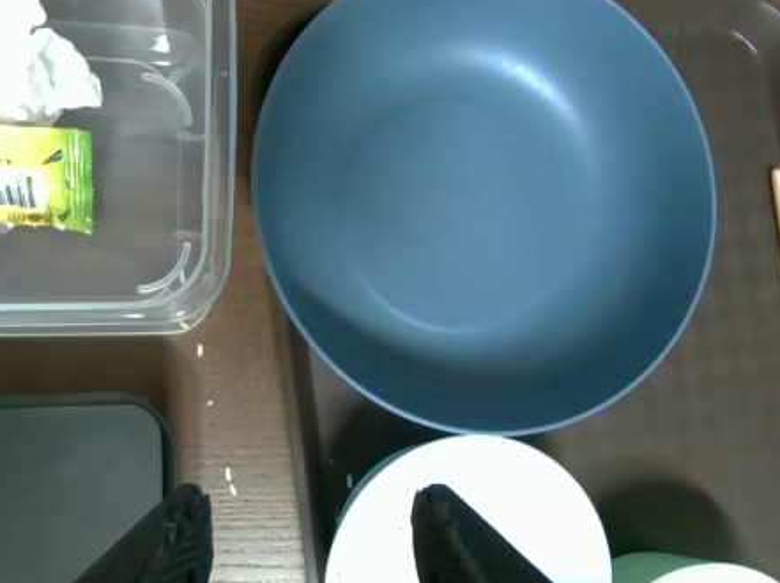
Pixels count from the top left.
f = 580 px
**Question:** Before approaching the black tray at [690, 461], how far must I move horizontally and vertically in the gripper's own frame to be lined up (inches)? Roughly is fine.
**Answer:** 8 in right, 5 in down.

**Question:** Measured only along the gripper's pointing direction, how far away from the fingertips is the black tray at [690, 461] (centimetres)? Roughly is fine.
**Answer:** About 16 cm.

